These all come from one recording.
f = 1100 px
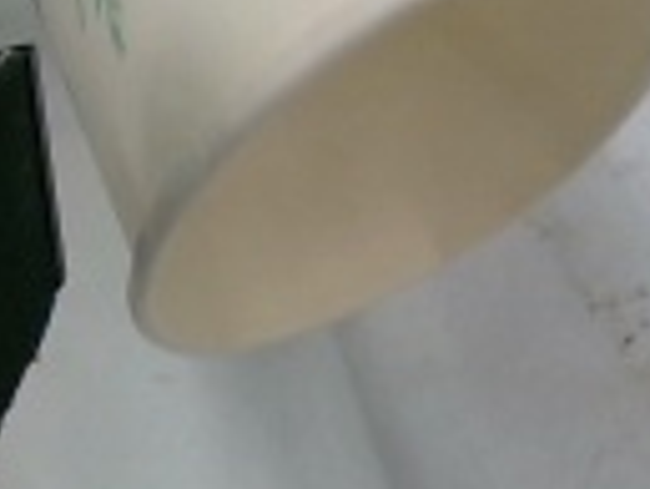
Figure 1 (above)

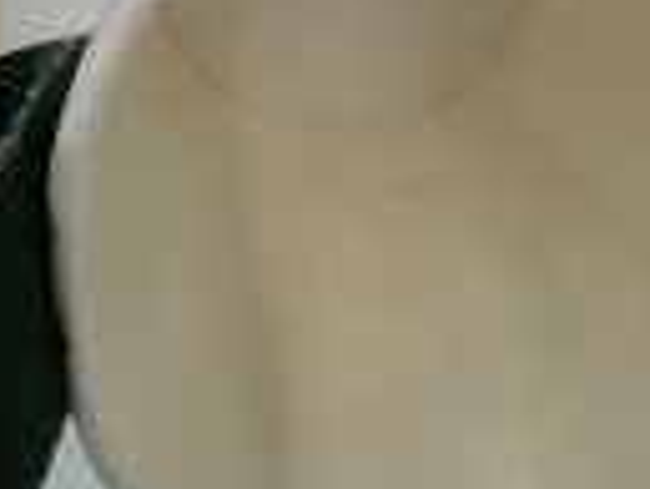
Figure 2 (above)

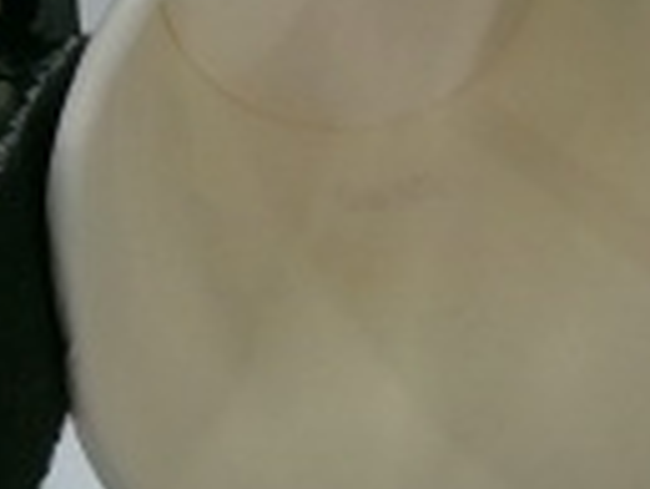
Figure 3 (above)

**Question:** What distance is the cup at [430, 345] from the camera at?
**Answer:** approx. 4.7 in

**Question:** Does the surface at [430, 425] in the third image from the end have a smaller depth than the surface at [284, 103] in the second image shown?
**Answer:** no

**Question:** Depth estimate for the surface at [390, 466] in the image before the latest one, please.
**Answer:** approx. 4.2 in

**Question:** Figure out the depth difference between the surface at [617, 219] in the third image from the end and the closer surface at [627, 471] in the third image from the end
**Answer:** approx. 1.8 in

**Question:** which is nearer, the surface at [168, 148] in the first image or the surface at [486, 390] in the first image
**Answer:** the surface at [168, 148] in the first image

